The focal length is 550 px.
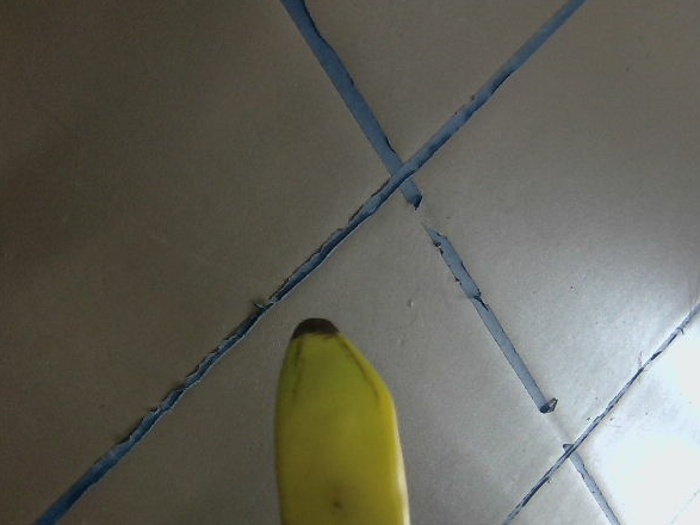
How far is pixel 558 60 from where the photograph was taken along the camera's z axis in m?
0.357

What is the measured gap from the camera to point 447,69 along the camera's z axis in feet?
1.034

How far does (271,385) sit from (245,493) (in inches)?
3.16

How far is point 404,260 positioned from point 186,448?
6.78 inches

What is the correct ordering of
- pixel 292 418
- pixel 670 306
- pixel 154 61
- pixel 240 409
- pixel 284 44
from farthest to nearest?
pixel 670 306
pixel 240 409
pixel 284 44
pixel 154 61
pixel 292 418

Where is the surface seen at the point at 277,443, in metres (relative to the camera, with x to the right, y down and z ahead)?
(-0.018, 0.045, 0.139)

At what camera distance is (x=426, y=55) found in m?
0.304

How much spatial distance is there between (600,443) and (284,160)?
1.642 ft

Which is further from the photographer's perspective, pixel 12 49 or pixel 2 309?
pixel 2 309

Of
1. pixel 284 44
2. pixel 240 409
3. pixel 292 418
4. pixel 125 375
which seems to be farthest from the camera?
pixel 240 409

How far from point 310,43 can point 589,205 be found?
268 millimetres

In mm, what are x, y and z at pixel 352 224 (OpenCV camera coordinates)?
(1, -22, 321)

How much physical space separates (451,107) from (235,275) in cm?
15.8

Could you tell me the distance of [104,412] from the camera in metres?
0.284

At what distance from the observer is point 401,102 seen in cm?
30.7

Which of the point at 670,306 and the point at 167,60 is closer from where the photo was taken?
the point at 167,60

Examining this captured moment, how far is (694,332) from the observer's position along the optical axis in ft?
2.013

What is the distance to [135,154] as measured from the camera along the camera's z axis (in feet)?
0.805

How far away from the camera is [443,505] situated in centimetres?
48.2

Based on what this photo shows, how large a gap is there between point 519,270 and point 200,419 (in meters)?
0.249

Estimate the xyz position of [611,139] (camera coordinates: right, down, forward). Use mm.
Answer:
(193, -91, 414)

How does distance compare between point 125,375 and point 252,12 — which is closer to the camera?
point 252,12

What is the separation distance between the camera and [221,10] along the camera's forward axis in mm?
242
